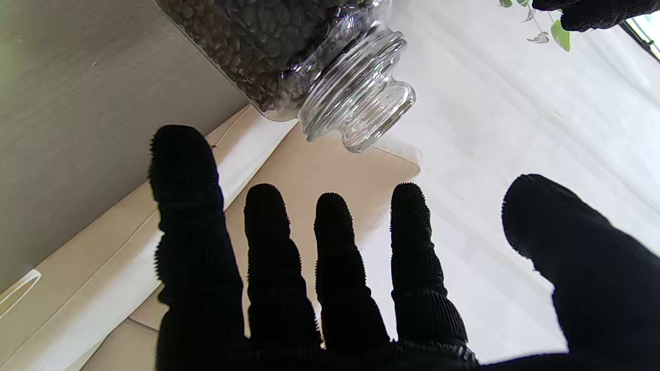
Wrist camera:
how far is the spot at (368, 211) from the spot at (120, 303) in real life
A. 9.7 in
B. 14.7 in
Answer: B. 14.7 in
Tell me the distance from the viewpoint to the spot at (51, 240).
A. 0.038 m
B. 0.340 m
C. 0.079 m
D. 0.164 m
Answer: B. 0.340 m
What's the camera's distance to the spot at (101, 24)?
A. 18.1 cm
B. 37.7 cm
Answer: A. 18.1 cm
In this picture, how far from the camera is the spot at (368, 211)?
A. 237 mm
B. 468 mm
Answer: B. 468 mm
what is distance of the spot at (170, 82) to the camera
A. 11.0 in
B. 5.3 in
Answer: A. 11.0 in
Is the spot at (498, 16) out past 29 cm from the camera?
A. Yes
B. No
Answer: A. Yes
